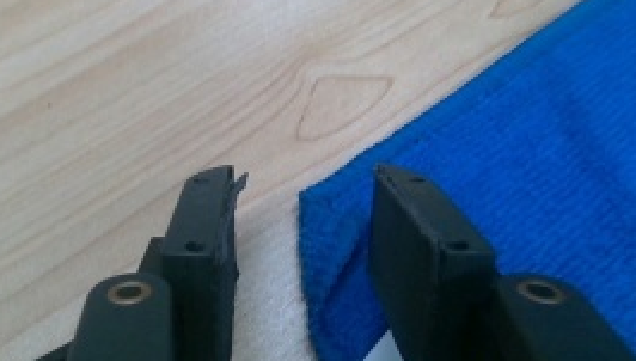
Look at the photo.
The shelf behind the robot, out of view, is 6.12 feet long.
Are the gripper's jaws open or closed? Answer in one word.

Open

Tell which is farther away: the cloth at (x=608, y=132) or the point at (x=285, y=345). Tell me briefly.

Farther: the cloth at (x=608, y=132)

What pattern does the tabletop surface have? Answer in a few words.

Light wood grain

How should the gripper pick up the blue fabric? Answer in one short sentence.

Pinch it gently by its corner and lift it slowly.

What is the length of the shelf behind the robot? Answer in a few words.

6.12 feet

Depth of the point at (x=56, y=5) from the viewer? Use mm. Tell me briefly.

Depth: 144 mm.

